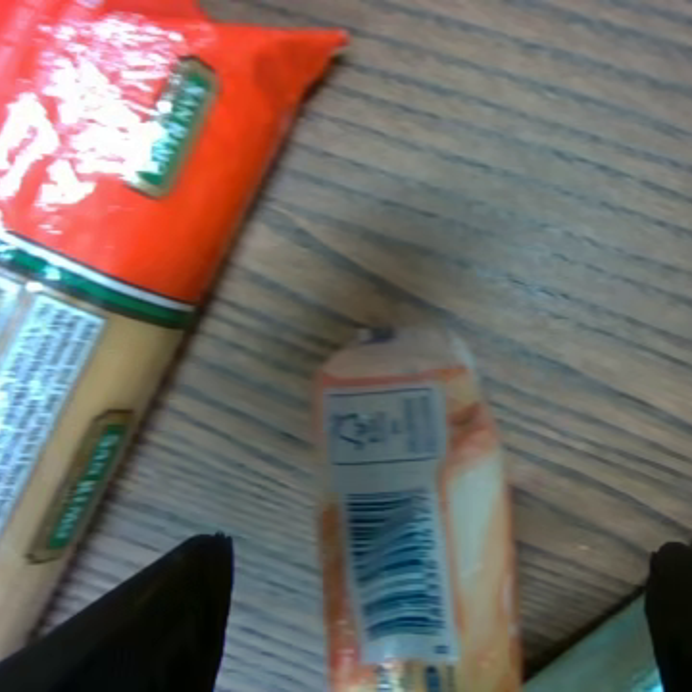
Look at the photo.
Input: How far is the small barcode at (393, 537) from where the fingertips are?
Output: 1.0 centimeters
